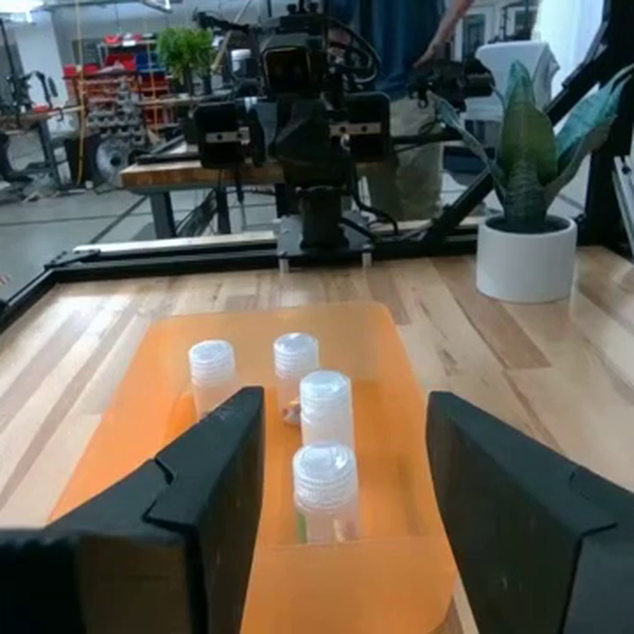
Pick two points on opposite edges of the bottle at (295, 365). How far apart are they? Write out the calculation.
Actual size: about 6.8 cm
Endpoints: (295, 333), (295, 423)
Apparent size = 423 - 333 = 90 px
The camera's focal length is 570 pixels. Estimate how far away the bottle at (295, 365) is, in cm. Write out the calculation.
Depth = focal length * actual size / apparent size = 570 * 6.8 / 90 = 43.1 cm
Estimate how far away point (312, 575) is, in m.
0.23
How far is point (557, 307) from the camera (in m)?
0.58
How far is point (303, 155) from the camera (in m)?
0.52
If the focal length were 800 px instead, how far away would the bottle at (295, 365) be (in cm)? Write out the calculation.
Depth = focal length * actual size / apparent size = 800 * 6.8 / 90 = 60.4 cm
